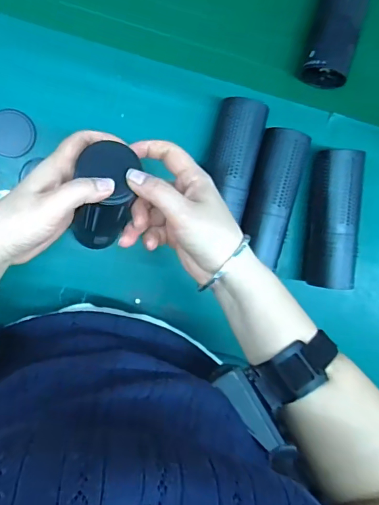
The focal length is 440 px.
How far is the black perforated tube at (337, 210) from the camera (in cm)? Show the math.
Endpoints: (339, 148), (327, 288)
Actual span ≈ 17.1 cm
Apparent span = √((339 - 327)² + (288 - 148)²) = 141 px
Distance = focal length · actual span / apparent span = 440 · 17.1 / 141 = 53.4 cm
